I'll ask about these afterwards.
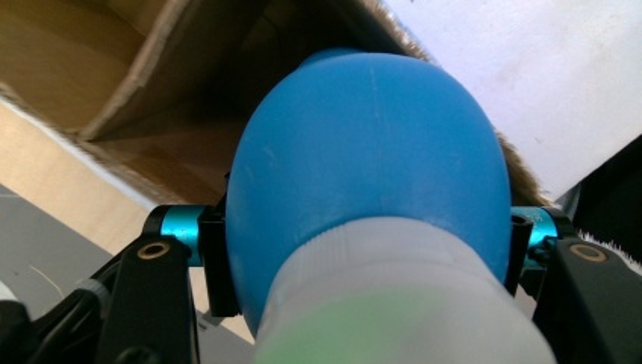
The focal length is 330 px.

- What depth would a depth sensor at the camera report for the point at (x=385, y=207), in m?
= 0.076
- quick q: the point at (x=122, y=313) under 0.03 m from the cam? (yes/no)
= no
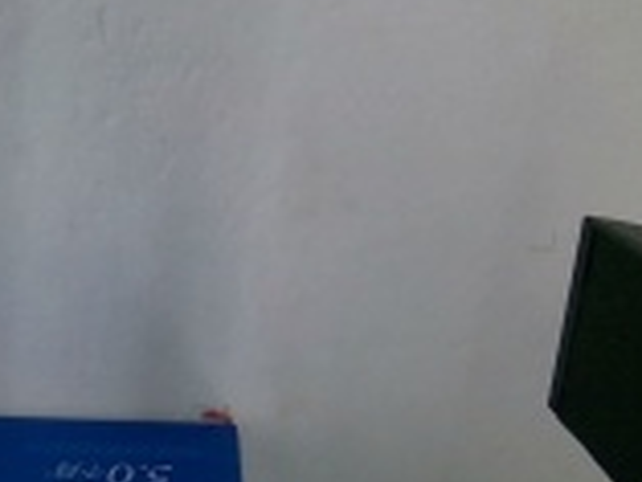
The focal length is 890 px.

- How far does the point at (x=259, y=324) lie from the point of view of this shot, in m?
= 0.258
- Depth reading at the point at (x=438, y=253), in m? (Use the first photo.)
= 0.063
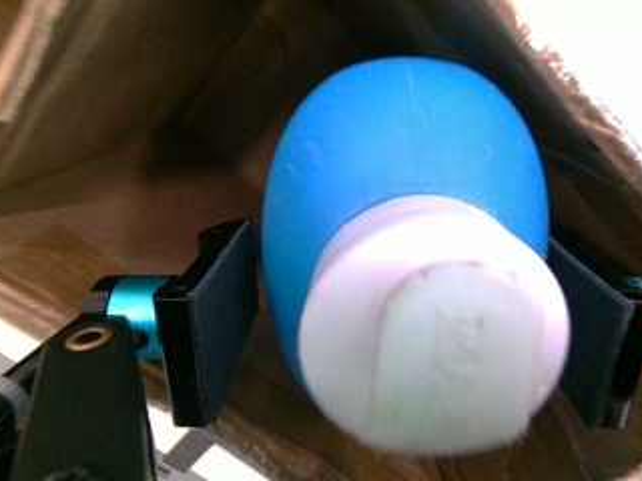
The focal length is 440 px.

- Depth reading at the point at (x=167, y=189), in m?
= 0.155
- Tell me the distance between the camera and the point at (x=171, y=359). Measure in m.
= 0.072
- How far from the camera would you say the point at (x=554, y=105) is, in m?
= 0.074
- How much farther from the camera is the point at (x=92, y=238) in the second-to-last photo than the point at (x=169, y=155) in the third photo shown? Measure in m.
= 0.060
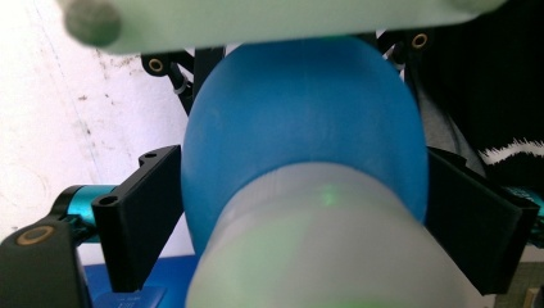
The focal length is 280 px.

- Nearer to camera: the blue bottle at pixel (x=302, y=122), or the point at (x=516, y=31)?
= blue bottle at pixel (x=302, y=122)
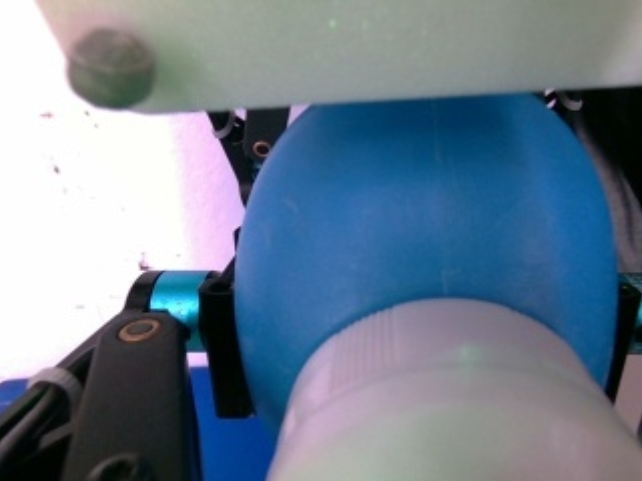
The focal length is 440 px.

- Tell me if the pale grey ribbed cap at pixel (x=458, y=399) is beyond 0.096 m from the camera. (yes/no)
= no
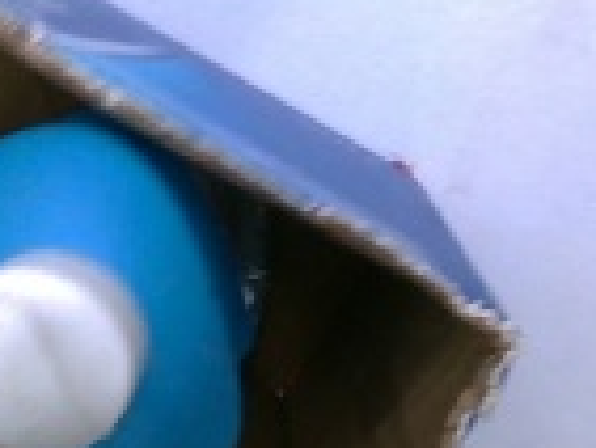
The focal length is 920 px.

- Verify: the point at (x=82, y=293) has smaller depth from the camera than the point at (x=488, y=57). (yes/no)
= yes
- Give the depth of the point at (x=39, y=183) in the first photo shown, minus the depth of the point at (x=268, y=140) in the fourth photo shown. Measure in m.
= 0.229
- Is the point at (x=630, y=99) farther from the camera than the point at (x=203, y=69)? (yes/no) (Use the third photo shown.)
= yes
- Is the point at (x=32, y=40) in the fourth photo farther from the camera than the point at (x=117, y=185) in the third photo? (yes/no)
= yes
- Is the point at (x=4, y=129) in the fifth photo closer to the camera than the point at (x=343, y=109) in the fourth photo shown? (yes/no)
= no
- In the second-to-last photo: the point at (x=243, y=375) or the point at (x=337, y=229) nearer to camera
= point at (x=337, y=229)
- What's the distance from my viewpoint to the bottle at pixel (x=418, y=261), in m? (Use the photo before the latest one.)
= 0.073
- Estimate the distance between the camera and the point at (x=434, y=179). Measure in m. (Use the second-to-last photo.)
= 0.075
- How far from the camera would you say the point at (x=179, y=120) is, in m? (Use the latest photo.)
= 0.168
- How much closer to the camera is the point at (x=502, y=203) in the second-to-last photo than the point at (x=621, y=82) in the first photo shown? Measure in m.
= 0.191
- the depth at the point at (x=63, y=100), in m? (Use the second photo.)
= 0.227
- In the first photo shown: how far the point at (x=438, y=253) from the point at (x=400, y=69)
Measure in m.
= 0.050
